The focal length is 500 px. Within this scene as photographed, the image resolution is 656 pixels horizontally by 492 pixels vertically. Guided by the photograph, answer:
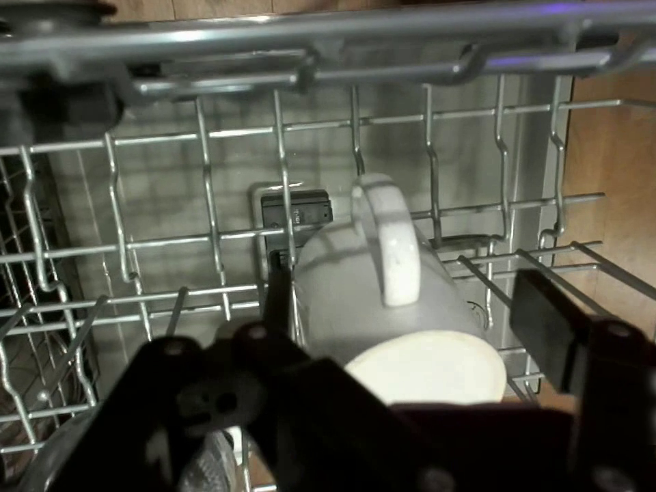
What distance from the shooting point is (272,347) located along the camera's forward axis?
0.116 m

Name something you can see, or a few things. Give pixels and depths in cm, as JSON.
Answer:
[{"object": "white mug", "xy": [353, 286], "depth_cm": 21.7}]

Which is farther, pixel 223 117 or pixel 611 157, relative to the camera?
pixel 611 157

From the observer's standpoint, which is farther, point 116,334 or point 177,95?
point 116,334

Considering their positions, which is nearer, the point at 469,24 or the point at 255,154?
the point at 469,24

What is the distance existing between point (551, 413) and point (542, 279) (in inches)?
2.95

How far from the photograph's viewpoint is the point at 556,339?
0.152m

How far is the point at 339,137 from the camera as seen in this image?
68.1 centimetres

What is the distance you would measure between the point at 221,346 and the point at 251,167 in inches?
23.06

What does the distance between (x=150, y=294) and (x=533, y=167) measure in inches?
22.48

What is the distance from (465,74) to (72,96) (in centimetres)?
9.0

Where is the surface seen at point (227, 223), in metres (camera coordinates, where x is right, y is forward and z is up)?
(-0.142, 0.702, 0.032)

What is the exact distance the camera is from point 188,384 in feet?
0.362

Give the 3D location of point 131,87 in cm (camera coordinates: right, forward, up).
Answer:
(-4.4, 11.1, 3.6)

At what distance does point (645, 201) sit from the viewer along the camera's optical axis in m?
0.974

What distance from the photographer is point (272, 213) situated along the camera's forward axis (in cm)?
68.4

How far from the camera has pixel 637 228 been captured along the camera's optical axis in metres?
0.993

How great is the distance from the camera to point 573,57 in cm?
12.6
